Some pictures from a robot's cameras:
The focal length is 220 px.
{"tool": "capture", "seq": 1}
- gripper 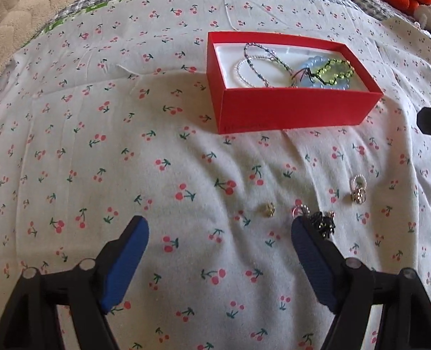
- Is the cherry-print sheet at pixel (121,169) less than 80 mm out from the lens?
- No
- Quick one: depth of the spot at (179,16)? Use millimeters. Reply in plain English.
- Its depth is about 279 mm.
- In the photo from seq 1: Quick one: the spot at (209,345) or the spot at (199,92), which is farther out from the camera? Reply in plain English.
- Farther: the spot at (199,92)
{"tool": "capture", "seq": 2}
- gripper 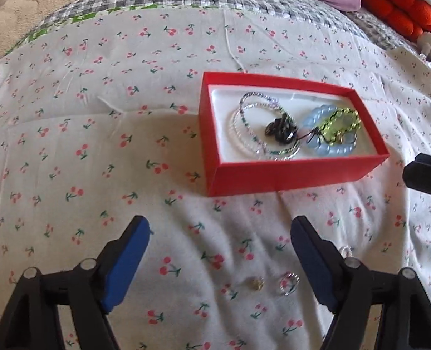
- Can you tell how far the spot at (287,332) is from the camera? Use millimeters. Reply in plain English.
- Estimated at 139 mm.
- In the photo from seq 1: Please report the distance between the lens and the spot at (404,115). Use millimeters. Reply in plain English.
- It's 207 mm away.
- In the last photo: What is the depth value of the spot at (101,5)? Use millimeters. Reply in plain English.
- Depth: 247 mm.
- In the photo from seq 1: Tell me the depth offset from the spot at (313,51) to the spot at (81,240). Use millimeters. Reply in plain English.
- I'd say -61 mm.
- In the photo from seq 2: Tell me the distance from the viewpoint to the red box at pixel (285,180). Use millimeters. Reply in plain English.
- Somewhere near 176 mm.
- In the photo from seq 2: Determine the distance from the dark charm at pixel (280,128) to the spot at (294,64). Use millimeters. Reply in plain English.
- I get 163 mm.
